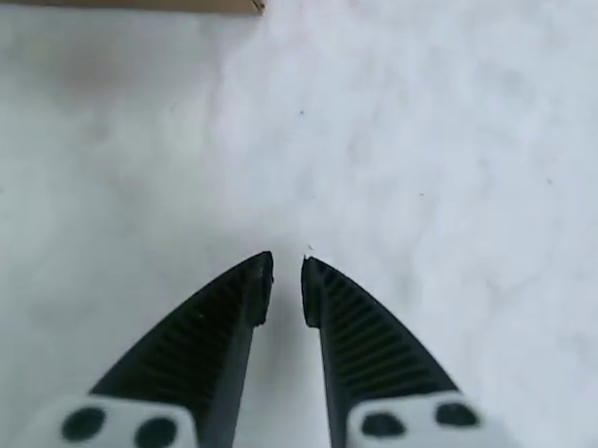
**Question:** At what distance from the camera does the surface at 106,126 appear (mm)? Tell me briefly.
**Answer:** Roughly 167 mm from the viewpoint.

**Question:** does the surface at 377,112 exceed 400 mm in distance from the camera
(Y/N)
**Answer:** N

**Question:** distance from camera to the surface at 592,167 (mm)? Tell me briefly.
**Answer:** 148 mm from the camera.

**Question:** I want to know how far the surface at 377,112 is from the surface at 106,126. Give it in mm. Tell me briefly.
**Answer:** 99 mm or so.

